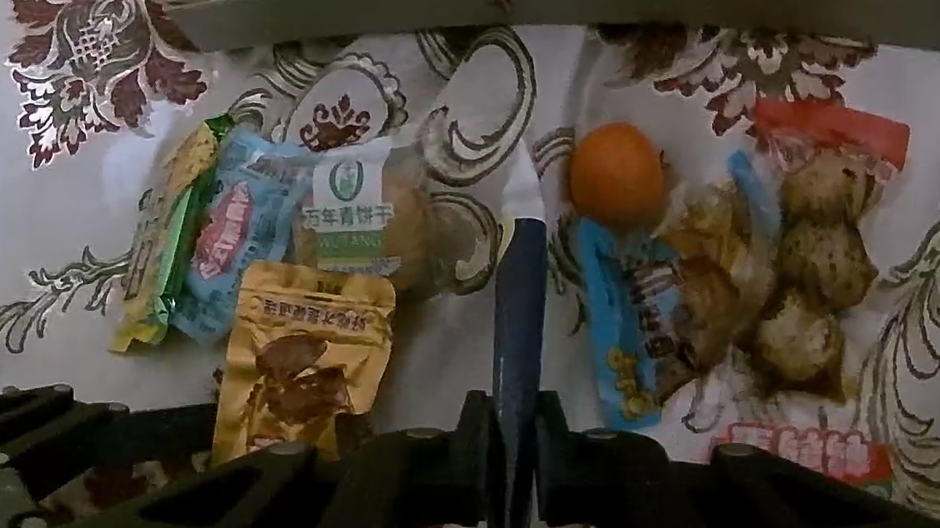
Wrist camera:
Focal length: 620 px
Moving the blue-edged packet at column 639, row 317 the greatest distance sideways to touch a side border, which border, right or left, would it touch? left
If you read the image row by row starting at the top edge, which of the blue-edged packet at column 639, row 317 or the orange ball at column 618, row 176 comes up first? the orange ball
